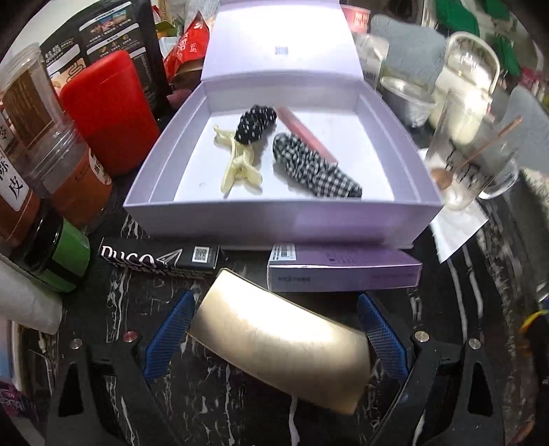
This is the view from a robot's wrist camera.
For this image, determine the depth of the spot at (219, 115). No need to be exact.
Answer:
27cm
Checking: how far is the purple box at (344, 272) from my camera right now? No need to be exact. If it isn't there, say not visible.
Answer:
10cm
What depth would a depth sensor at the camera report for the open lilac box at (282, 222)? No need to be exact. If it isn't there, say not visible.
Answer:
13cm
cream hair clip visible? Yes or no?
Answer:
yes
